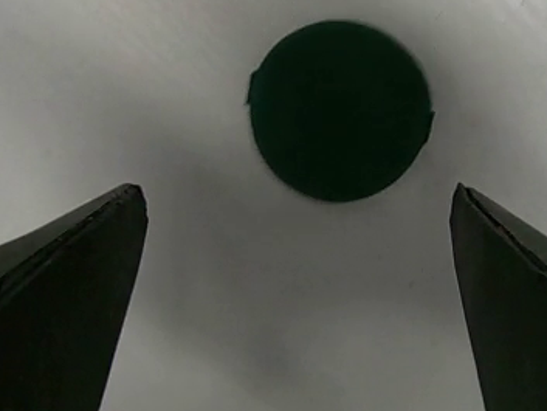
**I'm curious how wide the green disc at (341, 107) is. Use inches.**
roughly 2.1in

